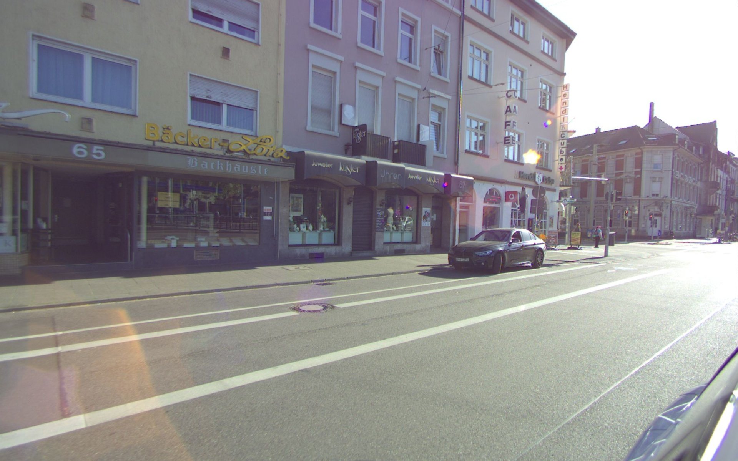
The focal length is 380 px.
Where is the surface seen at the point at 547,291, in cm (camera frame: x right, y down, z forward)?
(422, 145, 880)

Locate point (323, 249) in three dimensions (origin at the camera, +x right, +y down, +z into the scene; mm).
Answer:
(-1539, 869, 14595)

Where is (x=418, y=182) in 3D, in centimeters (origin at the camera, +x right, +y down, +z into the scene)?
(250, -194, 1774)

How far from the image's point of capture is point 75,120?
9601 millimetres

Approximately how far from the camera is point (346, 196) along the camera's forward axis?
49.8ft

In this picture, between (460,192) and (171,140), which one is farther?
(460,192)

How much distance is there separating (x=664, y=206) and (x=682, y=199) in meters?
4.12

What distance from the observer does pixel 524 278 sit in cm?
1089

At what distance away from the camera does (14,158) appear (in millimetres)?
8883

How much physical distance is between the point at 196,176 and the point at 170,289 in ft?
14.6

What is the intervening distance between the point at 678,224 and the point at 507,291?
53902mm

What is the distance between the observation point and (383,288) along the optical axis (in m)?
9.12

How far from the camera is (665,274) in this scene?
39.5 feet

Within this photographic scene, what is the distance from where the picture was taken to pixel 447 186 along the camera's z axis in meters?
17.7

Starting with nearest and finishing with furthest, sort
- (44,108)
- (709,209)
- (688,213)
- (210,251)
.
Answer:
(44,108), (210,251), (688,213), (709,209)

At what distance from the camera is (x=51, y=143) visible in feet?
26.8

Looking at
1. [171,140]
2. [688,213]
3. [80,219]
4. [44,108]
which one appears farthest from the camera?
[688,213]

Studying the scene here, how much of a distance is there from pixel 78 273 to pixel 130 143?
339 cm

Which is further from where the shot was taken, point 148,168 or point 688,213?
point 688,213

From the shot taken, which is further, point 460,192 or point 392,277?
point 460,192

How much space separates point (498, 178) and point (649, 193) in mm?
37787

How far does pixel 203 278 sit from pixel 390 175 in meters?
7.74

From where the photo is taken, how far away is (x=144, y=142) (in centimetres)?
1063
